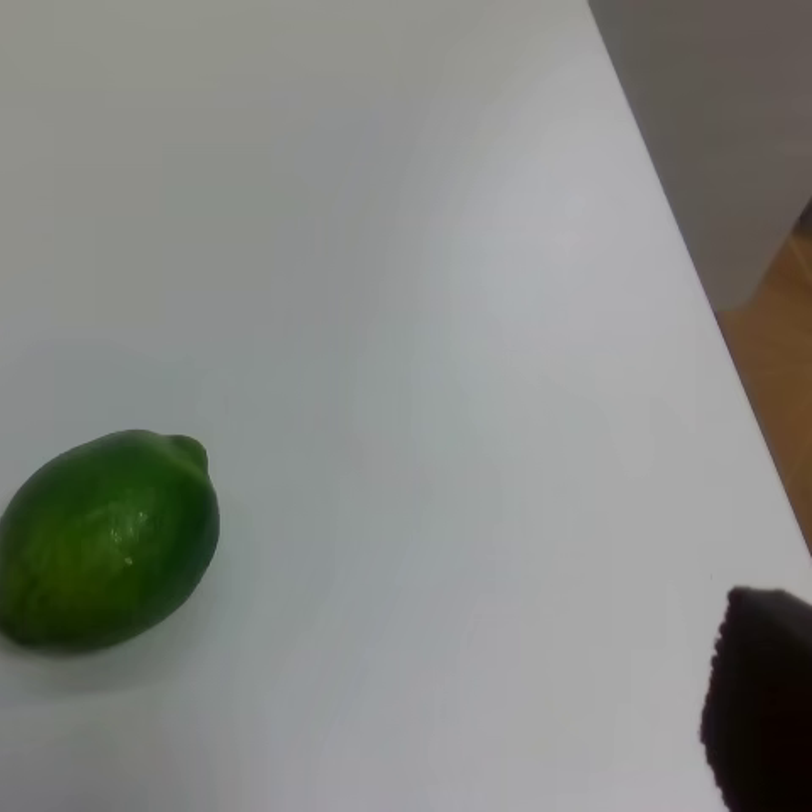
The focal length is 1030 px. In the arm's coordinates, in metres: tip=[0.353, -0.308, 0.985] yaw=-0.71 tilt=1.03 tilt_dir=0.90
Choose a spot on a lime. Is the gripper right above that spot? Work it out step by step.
Lime: pixel (105, 538)
Spot straight below the gripper: below the image
Gap right in the image ≈ -0.061 m
Gap up in the image ≈ 0.117 m
Image right, in the arm's axes = (cos(yaw), sin(yaw)) = (cos(-0.71), sin(-0.71)) = (0.758, -0.652)
Image up, in the arm's axes = (-sin(yaw), cos(yaw)) = (0.652, 0.758)
Move = gap right × image right + gap up × image up = -0.061 × (0.758, -0.652) + 0.117 × (0.652, 0.758) = (0.030, 0.128) m
New position = tip + move = (0.353, -0.308) + (0.030, 0.128) = (0.383, -0.180) m
Distance to move = √(0.030² + 0.128²) = 0.131 m
Lined up (within 0.02 m)? 0.131 ≥ 0.02, so no
